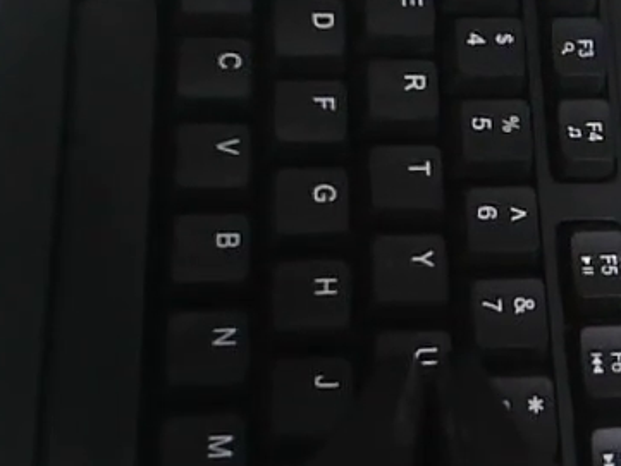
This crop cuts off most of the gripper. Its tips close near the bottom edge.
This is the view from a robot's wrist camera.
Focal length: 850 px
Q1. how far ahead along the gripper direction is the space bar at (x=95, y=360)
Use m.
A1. Ignoring sideways offset, the space bar at (x=95, y=360) is ahead of the fingertips along the gripper's pointing direction by 0.036 metres.

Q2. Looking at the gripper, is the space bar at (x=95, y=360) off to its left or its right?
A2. The side of the gripper that the space bar at (x=95, y=360) is on is the left.

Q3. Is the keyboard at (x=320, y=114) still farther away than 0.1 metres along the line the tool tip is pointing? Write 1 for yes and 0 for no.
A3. 0

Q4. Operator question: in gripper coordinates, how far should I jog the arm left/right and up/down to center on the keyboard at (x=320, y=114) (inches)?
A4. The sideways and vertical offset from the gripper's axis to the keyboard at (x=320, y=114) is 0.8 inches left and 1.3 inches up.

